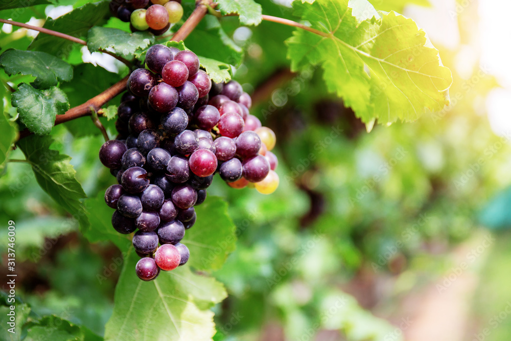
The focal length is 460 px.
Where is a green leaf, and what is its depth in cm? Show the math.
Location: (54, 174)
Edge pixels: (28, 136), (86, 221)
Size in pixels = sqrt((86 - 28)^2 + (221 - 136)^2) = 103 px
Real size ≈ 7.3 cm
Depth = focal length * real size / size in pixels = 460 * 7.3 / 103 = 32.6 cm
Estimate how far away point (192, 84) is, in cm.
31.7
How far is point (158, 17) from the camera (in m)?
0.34
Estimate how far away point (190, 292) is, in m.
0.39
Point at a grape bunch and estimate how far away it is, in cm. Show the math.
Location: (179, 153)
Edge pixels: (140, 277), (205, 73)
Size in pixels = sqrt((205 - 140)^2 + (277 - 73)^2) = 214 px
Real size ≈ 14.9 cm
Depth = focal length * real size / size in pixels = 460 * 14.9 / 214 = 32.0 cm
